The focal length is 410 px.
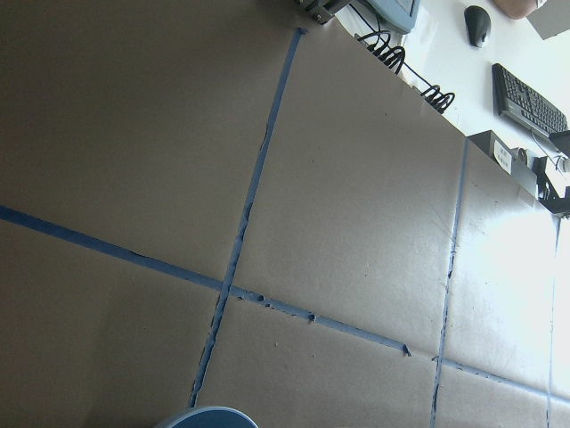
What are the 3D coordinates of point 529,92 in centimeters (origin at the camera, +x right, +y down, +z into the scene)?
(63.8, -32.4, 107.9)

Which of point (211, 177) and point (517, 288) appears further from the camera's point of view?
point (517, 288)

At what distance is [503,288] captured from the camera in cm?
78.4

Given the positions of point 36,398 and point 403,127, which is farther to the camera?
point 403,127

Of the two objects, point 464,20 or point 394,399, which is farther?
point 464,20

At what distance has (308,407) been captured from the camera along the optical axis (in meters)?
0.474

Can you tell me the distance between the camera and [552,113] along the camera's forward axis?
115.3 centimetres

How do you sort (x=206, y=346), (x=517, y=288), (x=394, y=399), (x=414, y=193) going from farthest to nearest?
1. (x=517, y=288)
2. (x=414, y=193)
3. (x=394, y=399)
4. (x=206, y=346)

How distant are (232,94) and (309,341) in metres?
0.297

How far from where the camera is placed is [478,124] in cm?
93.7

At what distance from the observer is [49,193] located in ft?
1.121

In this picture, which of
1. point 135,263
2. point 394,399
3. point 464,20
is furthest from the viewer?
point 464,20

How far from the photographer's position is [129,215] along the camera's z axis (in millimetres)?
379

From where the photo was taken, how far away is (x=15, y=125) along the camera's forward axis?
333 mm

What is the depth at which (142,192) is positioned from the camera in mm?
389

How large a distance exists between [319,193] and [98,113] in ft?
0.880

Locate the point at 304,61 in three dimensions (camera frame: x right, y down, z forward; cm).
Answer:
(2.4, -20.1, 53.7)

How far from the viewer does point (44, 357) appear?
12.81 inches

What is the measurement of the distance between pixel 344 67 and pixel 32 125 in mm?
402

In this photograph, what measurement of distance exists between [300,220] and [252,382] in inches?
7.45

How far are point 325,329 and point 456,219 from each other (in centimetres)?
34.8

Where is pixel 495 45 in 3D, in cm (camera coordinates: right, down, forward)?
(53.2, -43.4, 104.5)

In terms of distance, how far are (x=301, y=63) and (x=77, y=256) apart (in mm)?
354
